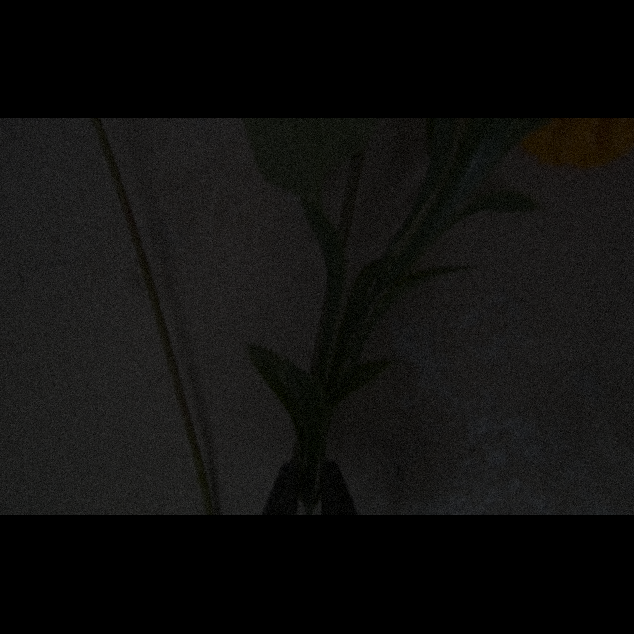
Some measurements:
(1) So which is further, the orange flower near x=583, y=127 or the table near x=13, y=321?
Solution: the table
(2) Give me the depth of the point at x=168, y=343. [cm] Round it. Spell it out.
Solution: thirteen centimetres
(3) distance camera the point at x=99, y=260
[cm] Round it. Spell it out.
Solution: fourteen centimetres
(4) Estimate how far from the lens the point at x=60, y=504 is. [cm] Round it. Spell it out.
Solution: fourteen centimetres
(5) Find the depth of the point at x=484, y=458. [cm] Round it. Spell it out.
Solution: eleven centimetres
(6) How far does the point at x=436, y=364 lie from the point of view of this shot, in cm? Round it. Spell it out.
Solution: eleven centimetres
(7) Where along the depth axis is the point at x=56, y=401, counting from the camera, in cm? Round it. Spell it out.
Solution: fourteen centimetres
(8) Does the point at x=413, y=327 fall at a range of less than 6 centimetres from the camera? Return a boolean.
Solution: false
